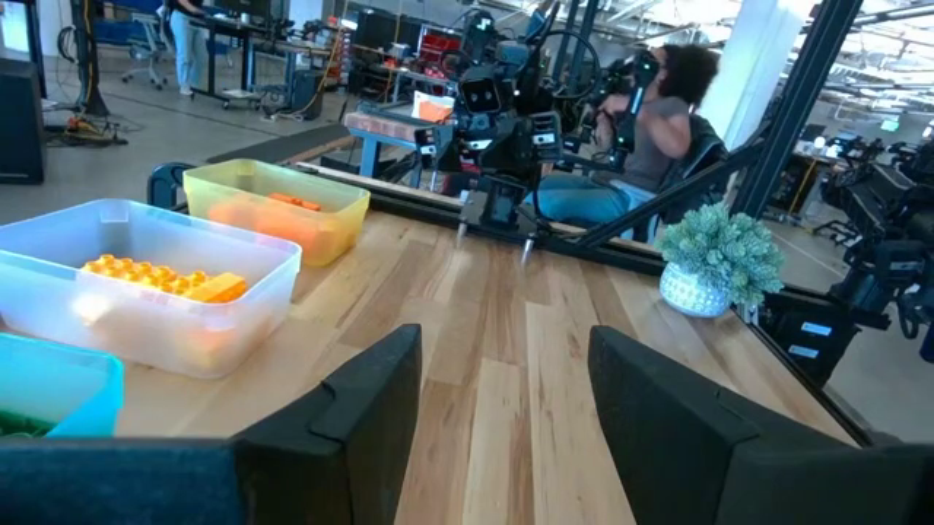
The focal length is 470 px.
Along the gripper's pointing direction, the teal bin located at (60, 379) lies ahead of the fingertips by 10.9 centimeters.
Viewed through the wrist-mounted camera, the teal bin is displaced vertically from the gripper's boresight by 8.2 centimeters down.
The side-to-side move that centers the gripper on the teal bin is 22.2 centimeters to the left.
